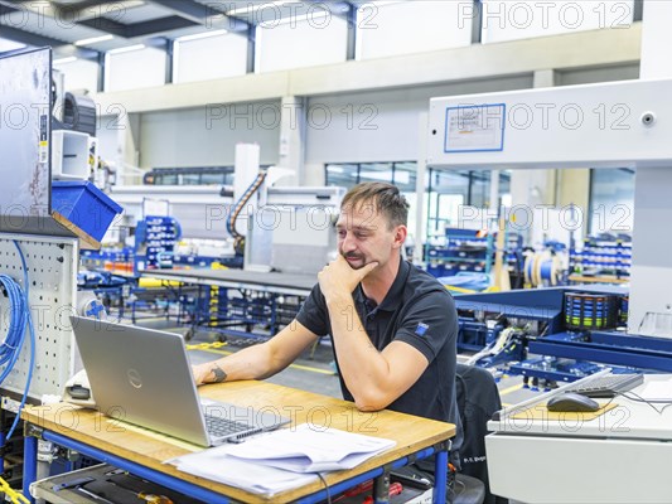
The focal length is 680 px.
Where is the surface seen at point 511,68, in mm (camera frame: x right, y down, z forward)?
(2615, -2738, 10113)

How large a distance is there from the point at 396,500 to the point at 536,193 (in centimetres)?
926

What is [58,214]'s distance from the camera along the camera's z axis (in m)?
2.15

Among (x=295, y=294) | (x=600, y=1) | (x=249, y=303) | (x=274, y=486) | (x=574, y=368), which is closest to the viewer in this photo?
(x=274, y=486)

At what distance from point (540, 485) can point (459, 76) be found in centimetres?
988

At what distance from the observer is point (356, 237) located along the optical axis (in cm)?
192

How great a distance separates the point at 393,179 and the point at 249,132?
3.24 meters

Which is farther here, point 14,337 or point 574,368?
point 574,368

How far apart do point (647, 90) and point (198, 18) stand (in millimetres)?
9459

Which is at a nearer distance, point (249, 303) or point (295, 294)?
point (295, 294)

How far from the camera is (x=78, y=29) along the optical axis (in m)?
12.5

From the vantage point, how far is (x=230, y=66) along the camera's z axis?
1332 cm

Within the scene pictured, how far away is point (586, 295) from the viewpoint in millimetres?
3031

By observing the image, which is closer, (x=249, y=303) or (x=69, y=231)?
(x=69, y=231)

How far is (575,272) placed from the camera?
9.61 meters

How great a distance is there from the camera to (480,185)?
13.6 meters

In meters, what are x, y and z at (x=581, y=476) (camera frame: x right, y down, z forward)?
(0.46, 0.42, 1.28)

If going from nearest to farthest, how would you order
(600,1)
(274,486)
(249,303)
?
(274,486) → (249,303) → (600,1)

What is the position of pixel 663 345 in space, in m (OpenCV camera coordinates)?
(1.26, 0.36, 2.61)

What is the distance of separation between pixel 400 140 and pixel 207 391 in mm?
9951

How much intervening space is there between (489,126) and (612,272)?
7258 mm

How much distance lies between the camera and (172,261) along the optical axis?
28.7ft

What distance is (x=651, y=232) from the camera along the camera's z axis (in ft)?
9.15
